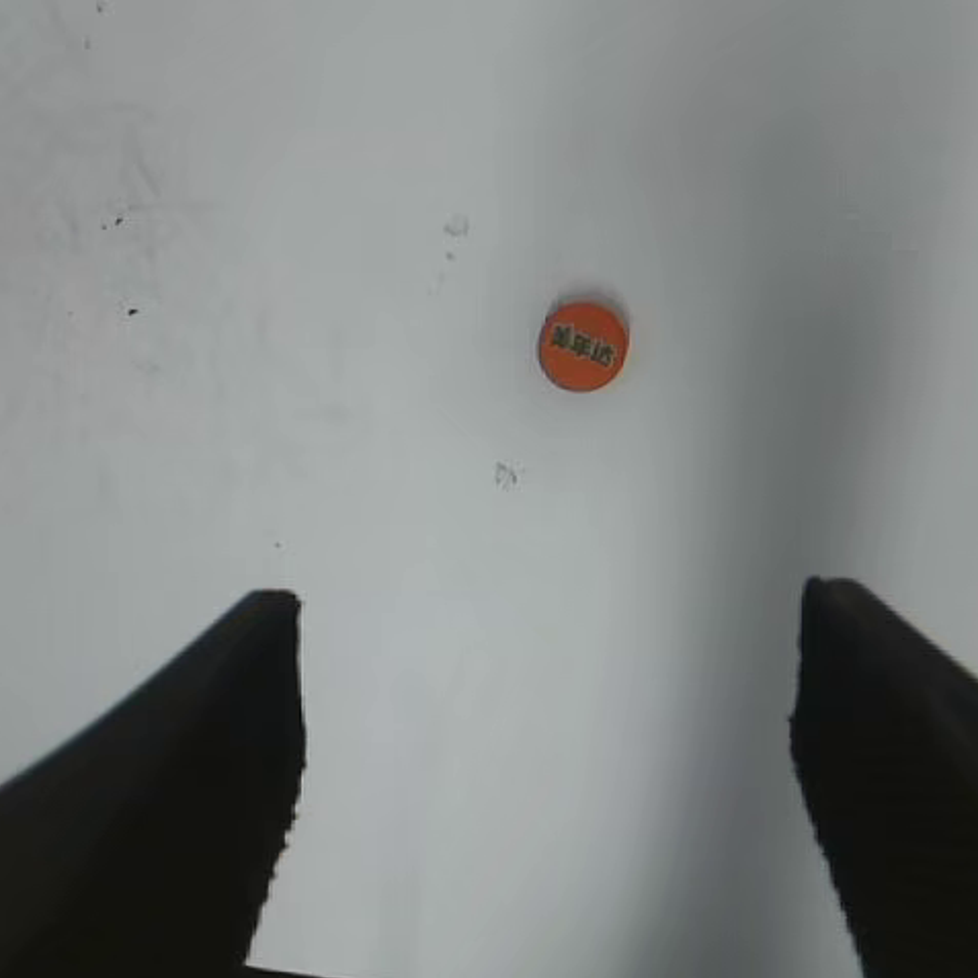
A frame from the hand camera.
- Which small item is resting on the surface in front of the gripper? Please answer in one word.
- Cap
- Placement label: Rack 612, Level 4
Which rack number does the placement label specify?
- Rack 612
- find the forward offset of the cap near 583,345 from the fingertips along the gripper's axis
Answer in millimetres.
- 212 mm
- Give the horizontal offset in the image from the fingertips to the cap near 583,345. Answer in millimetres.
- right: 14 mm
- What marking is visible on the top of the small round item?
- Dark Chinese characters with a pale outline are printed across its top.
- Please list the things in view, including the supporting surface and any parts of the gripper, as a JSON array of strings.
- ["orange cap", "white surface", "black gripper fingers"]
